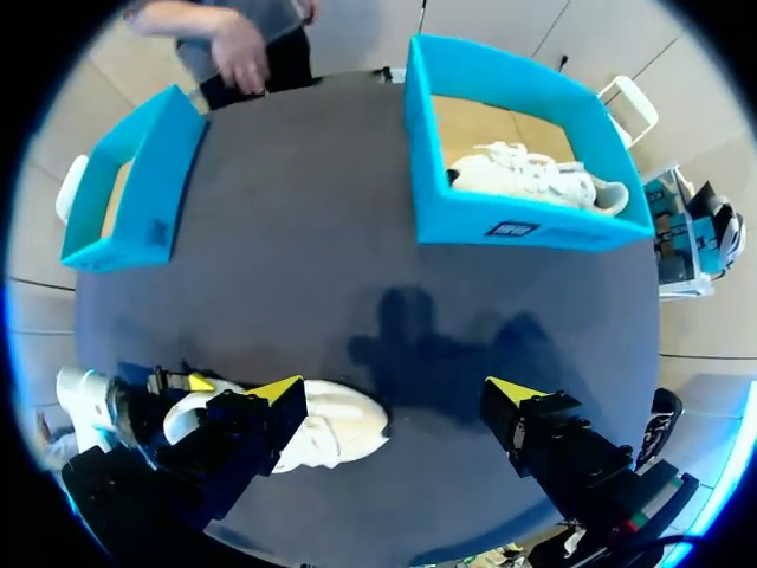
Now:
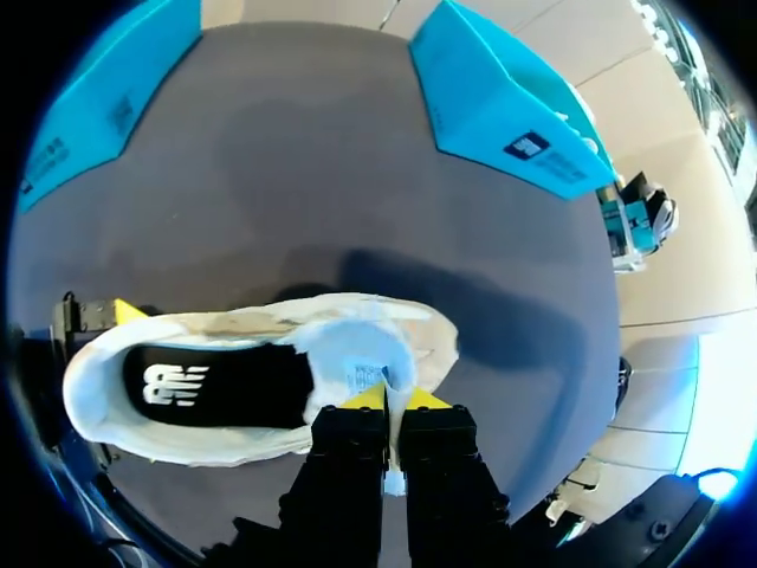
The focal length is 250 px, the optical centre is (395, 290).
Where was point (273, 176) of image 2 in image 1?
[278, 294]
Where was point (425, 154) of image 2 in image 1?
[403, 252]
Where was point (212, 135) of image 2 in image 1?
[233, 254]
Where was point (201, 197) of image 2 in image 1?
[235, 307]
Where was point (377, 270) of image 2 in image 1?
[350, 364]
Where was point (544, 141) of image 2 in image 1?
[530, 224]
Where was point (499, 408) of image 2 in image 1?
[455, 465]
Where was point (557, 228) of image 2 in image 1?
[571, 295]
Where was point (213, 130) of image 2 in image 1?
[233, 249]
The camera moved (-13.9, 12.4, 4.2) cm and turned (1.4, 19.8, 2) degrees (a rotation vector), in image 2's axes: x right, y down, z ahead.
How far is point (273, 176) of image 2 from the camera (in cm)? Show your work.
Same point in image 1: (278, 294)
Lens distortion: too large to triangulate
Depth by eye ~ 19.5 cm
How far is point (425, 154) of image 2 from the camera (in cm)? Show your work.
Same point in image 1: (403, 252)
Lens distortion: too large to triangulate
Depth by eye ~ 27.0 cm
